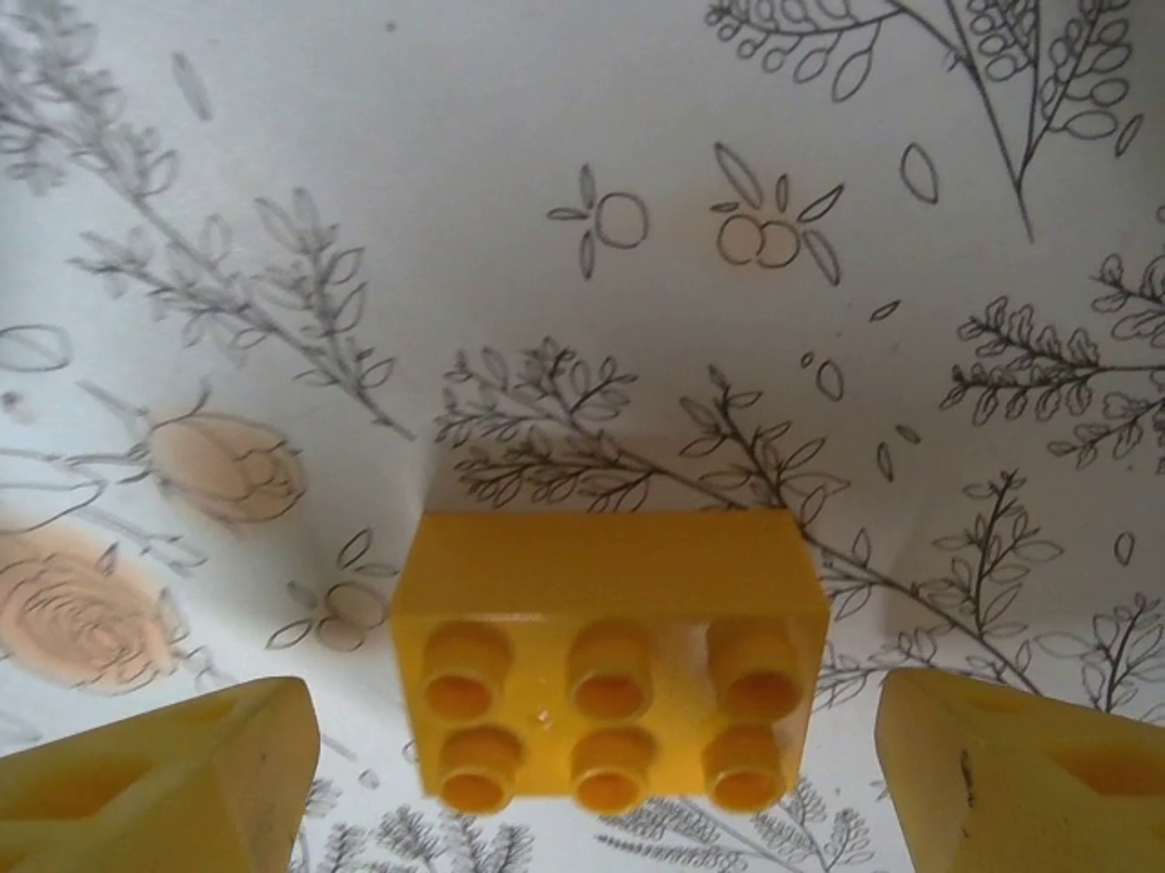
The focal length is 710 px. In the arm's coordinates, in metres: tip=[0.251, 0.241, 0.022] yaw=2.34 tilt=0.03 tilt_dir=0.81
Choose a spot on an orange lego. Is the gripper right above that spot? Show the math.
Orange lego: pixel (608, 662)
Spot straight below the gripper: (596, 706)
Error right in the image ≈ 0.002 m
Error up in the image ≈ 0.018 m
Image right, in the arm's axes = (cos(yaw), sin(yaw)) = (cos(2.34), sin(2.34)) = (-0.696, 0.718)
Image up, in the arm's axes = (-sin(yaw), cos(yaw)) = (-0.718, -0.696)
Move = error right × image right + error up × image up = 0.002 × (-0.696, 0.718) + 0.018 × (-0.718, -0.696) = (-0.014, -0.011) m
Target = tip + move = (0.251, 0.241) + (-0.014, -0.011) = (0.237, 0.230) m
Distance to move = √((-0.014)² + (-0.011)²) = 0.018 m
Lined up (within 0.02 m)? 0.018 < 0.02, so yes
